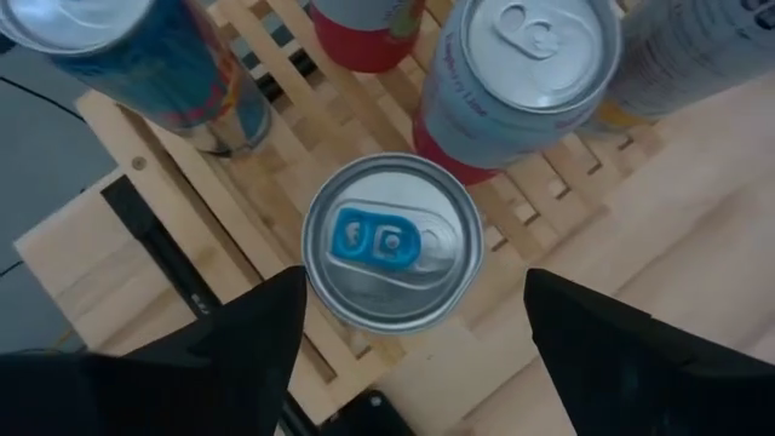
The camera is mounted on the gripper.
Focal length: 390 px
Operator: If this photo were printed as a transparency, would the blue can located at (141, 47) appear on the left or right when viewed face-down?
Robot: right
Operator: Which way does the pink raspberry-lime can located at (526, 58) slide in the picture if it's pulled away from the blue can located at (141, 47), right or left?
Robot: right
Operator: When the wrist drifts right in the image from above the silver can located at (391, 240), is it going toward or away from the pink raspberry-lime can located at (526, 58)?
Robot: toward
Operator: After a quarter turn clockwise of the image, which of the silver can located at (391, 240) or the pink raspberry-lime can located at (526, 58) lies closer to the left edge?
Robot: the silver can
Operator: Measuring distance in pixels from the image's bottom edge, which of the silver can located at (391, 240) or the blue can located at (141, 47) is farther?
Robot: the blue can
